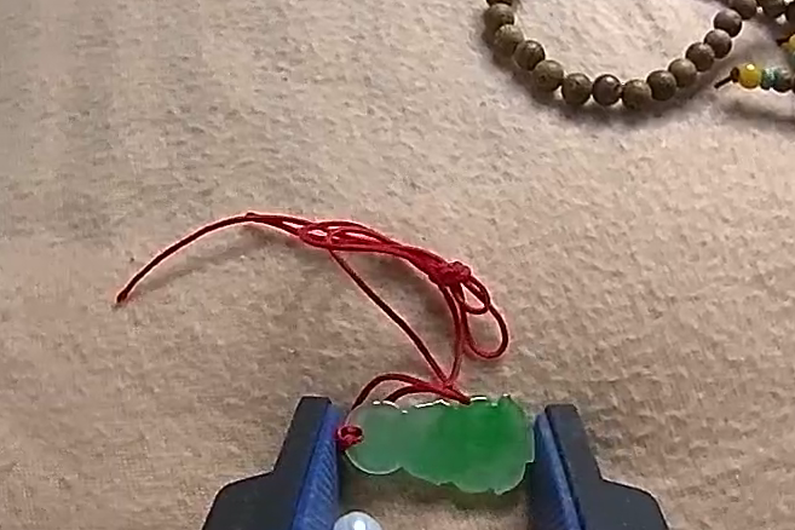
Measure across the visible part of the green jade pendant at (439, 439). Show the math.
Physical size ≈ 1.3 cm
Endpoints: (439, 403), (439, 484)
Apparent size = 484 - 403 = 81 px
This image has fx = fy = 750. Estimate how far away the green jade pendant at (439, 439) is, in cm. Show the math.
Depth = focal length * physical size / apparent size = 750 * 1.3 / 81 = 12.0 cm
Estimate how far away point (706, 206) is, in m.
0.14
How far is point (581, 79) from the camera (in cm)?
15.3
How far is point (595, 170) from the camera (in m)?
0.15
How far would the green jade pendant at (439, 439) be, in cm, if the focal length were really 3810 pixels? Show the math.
Depth = focal length * physical size / apparent size = 3810 * 1.3 / 81 = 61.1 cm
